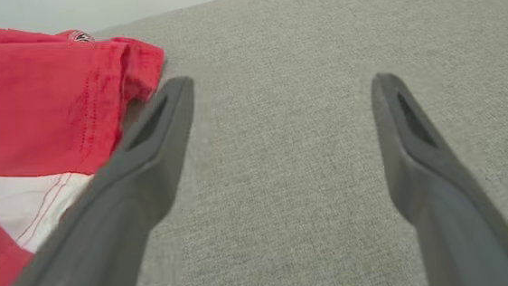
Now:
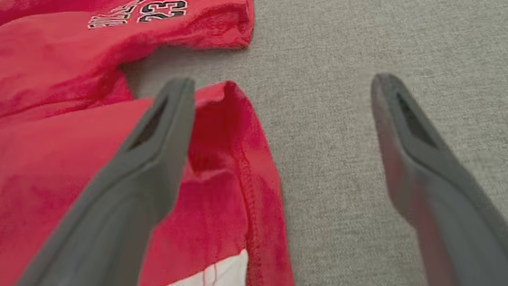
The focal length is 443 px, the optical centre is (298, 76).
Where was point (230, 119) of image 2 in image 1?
hidden
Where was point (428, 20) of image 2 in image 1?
[248, 120]
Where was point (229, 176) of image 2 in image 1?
out of view
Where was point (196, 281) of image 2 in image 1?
out of view
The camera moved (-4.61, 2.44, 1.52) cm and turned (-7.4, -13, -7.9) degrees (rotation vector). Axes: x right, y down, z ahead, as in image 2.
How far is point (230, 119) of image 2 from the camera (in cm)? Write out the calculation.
Match in image 1: hidden, so can't triangulate
Depth by eye ~ 20.4 cm
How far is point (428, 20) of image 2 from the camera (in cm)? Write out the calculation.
Match in image 1: (248, 120)
Lens distortion: small
Without the rotation = (248, 120) rotated by (7.4, 13, 7.9) degrees = (347, 62)
Parallax in x = 347 - 428 = -81 px
Pixels from centre = 347 - 298 = 49 px
Depth = (focal length * move right - pixels from centre * move ahead) / parallax = (443 * (-4.61) - 49 * 1.52) / (-81) = (-2042.23 - 74.48) / (-81) = -2116.71 / (-81) = 26.1 cm
